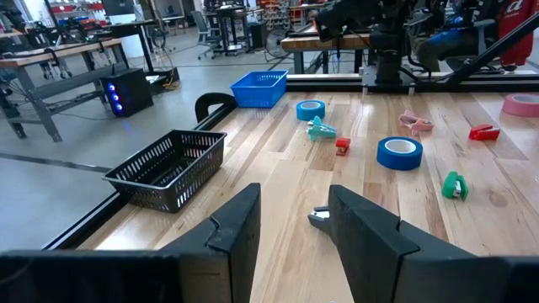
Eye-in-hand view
> Determine the axial distance between the fingertips and the staple remover at [318, 216].
17.3 cm.
> To aim at the staple remover at [318, 216], where should the TCP go, across and up or down?
Move 4.3 cm right and 11.9 cm down to align with the staple remover at [318, 216].
